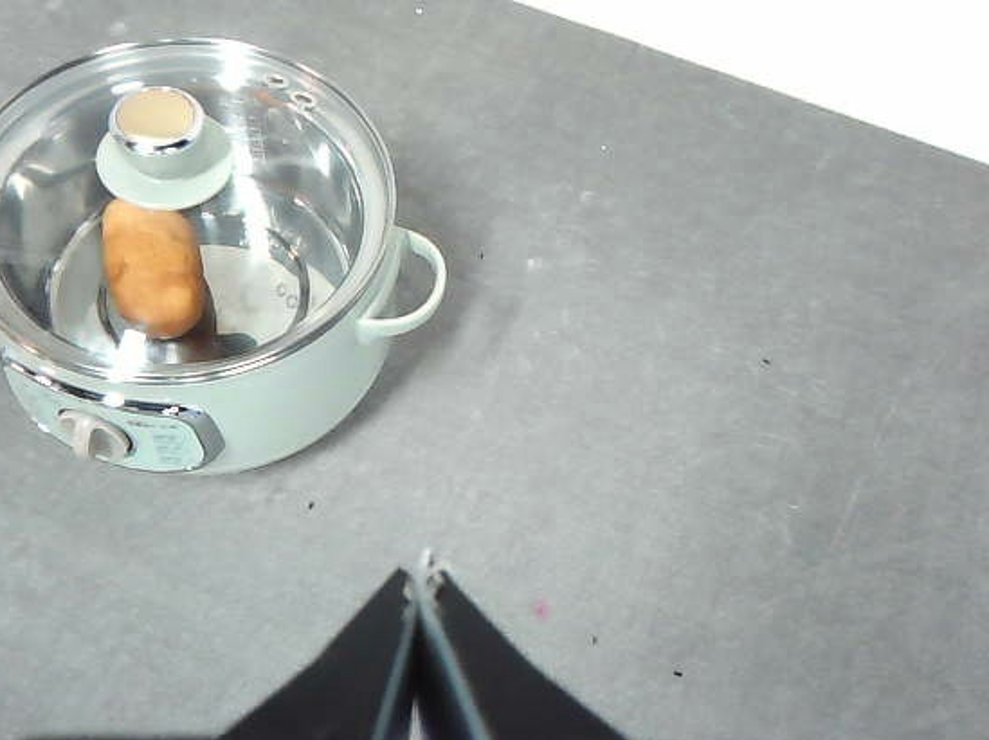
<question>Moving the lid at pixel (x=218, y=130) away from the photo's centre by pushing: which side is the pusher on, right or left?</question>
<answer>right</answer>
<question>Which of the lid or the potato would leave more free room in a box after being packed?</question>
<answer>the potato</answer>
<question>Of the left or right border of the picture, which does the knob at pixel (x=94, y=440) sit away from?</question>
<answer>right</answer>
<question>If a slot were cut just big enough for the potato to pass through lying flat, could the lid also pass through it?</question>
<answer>no</answer>
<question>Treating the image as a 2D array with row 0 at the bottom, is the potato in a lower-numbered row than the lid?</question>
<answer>yes</answer>
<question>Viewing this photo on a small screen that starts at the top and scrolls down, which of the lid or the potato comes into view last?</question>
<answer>the potato</answer>
